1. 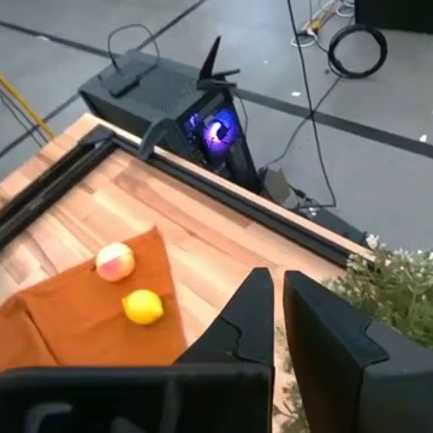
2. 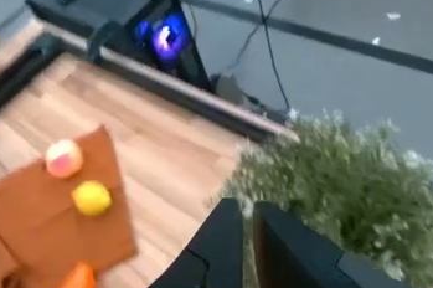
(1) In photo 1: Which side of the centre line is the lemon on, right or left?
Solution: left
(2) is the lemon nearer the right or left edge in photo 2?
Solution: left
